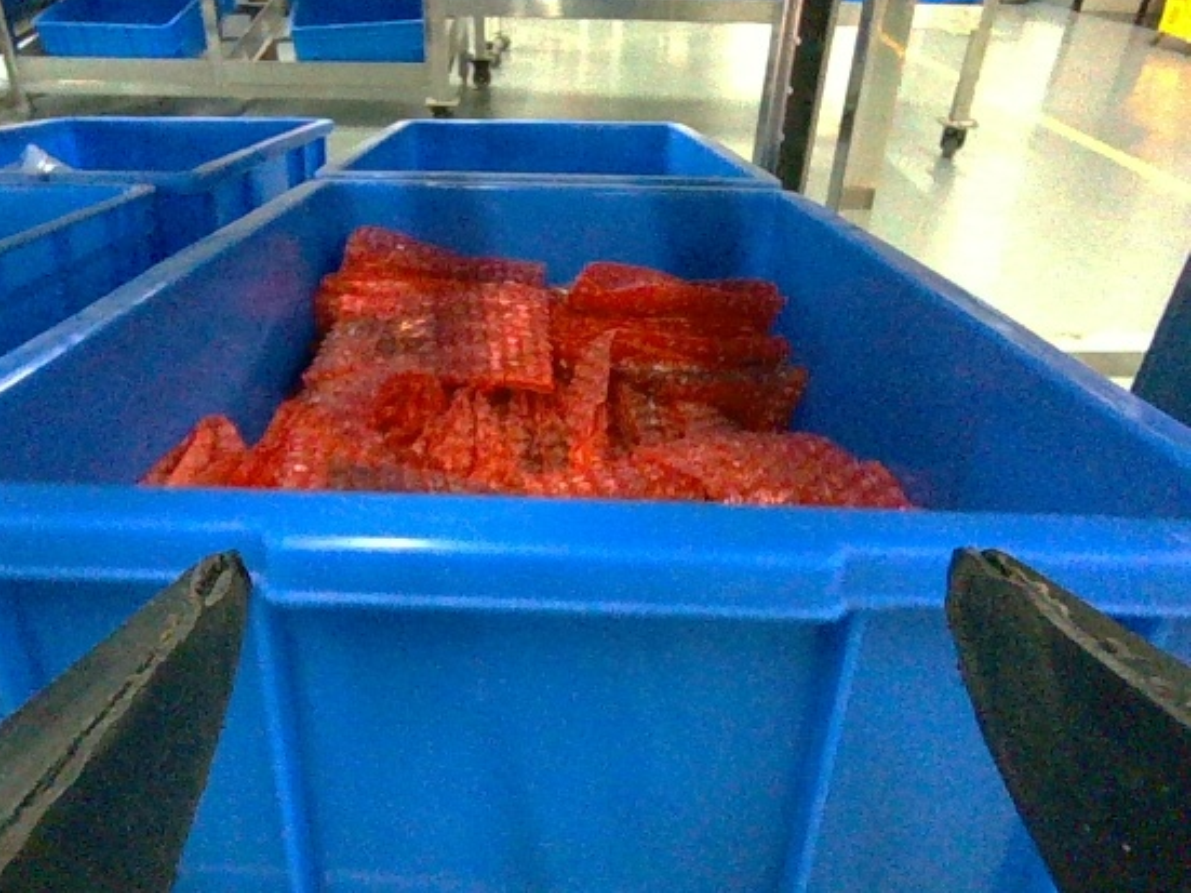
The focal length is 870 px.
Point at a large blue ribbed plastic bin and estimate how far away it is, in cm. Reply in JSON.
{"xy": [452, 148], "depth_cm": 105.2}
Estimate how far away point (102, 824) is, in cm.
7.1
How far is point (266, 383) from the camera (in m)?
0.474
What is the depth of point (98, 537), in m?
0.191
